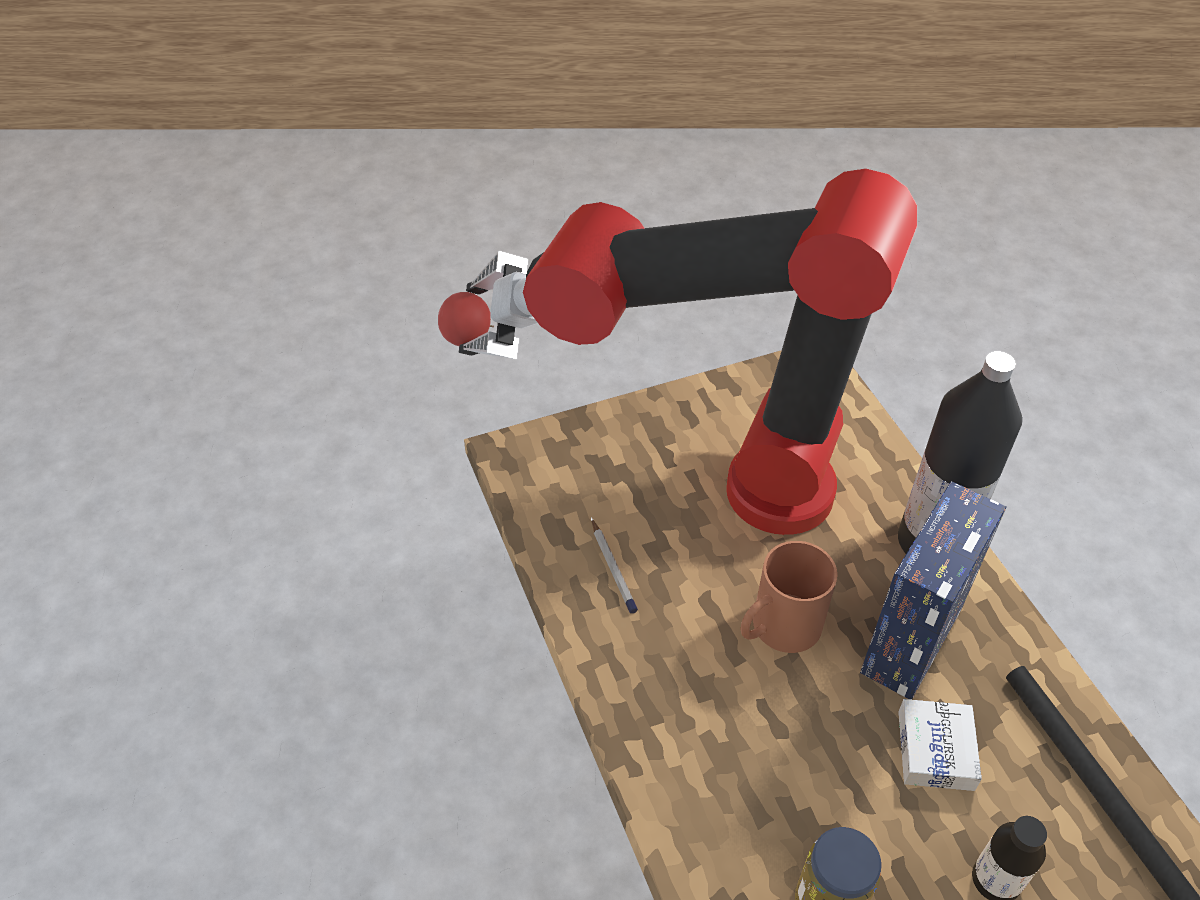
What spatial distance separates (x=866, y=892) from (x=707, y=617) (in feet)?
1.283

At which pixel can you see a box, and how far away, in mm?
(939, 745), 1225 mm

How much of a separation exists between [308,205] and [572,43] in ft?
2.959

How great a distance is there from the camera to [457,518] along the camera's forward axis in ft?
8.483

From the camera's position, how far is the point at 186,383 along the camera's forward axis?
2.855 metres

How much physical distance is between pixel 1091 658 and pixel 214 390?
2.089 meters

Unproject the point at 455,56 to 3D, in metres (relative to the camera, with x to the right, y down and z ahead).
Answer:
(-0.426, -1.159, 3.406)

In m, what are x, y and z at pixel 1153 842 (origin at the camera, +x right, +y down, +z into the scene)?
(0.556, 0.395, 1.162)

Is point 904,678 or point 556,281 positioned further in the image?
point 904,678

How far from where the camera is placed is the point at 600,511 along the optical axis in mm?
1467

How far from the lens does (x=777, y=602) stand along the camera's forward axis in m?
1.272

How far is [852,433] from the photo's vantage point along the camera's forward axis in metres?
1.558

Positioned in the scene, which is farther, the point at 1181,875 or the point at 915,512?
the point at 915,512

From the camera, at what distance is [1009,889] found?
1.118m

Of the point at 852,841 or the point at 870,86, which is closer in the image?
the point at 852,841

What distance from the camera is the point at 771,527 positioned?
4.701 ft

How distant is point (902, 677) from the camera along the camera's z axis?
127.4 cm

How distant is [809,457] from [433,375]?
1682mm

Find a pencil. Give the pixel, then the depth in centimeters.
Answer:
[614, 569], 139.5 centimeters
